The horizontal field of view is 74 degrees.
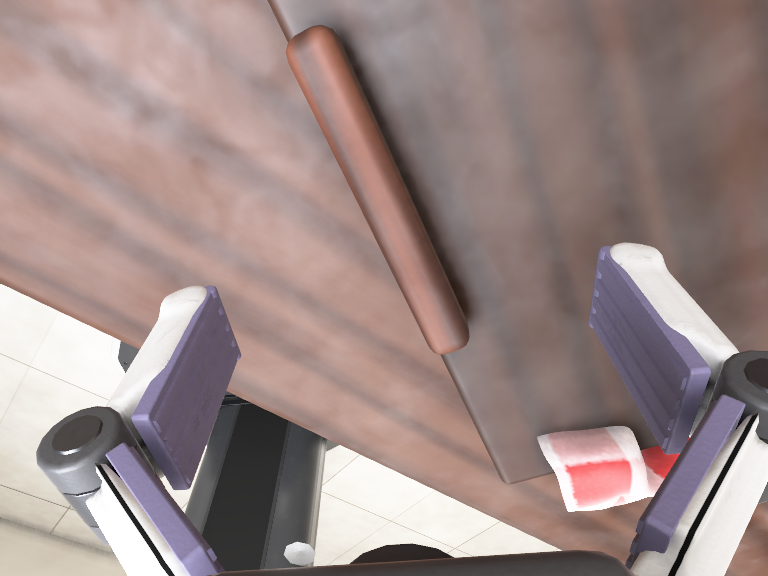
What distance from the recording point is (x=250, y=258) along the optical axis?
26.3 cm

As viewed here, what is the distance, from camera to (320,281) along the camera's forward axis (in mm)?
271

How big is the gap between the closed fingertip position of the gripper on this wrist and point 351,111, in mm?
72

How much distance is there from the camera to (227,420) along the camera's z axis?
38.72 inches

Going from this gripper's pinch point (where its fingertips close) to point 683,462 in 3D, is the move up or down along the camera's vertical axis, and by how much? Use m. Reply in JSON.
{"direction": "down", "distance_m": 0.022}

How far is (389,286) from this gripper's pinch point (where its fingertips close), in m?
0.137

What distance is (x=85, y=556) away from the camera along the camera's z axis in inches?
71.85

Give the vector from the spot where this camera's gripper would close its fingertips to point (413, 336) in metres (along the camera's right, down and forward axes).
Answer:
(0.011, 0.024, 0.157)

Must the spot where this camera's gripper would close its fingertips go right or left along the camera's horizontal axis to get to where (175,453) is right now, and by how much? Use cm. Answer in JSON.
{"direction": "left", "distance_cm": 4.9}

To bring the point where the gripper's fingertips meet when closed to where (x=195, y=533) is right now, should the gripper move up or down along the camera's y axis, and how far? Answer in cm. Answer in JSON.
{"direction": "down", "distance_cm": 3.4}

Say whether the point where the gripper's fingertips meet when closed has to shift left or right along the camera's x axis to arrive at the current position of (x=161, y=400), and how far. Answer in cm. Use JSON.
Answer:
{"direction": "left", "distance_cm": 5.0}

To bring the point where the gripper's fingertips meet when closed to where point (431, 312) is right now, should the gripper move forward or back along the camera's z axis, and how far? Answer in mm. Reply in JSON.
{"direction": "forward", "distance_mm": 62}

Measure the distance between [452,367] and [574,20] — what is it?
142 mm

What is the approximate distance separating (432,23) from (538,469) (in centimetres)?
20.4

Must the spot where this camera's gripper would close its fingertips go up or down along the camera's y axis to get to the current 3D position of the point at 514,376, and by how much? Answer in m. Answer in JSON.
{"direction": "down", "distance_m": 0.036}

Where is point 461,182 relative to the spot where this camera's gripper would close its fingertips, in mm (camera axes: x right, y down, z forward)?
(23, -44, 57)

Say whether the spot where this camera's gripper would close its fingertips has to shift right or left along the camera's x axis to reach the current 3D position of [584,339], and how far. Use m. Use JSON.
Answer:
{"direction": "right", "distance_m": 0.079}

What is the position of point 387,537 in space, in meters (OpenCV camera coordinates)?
(0.012, 0.890, 1.823)

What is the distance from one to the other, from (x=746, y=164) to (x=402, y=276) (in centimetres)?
12.9

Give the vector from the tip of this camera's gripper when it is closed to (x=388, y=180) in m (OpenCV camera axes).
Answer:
(-0.005, -0.041, 0.042)
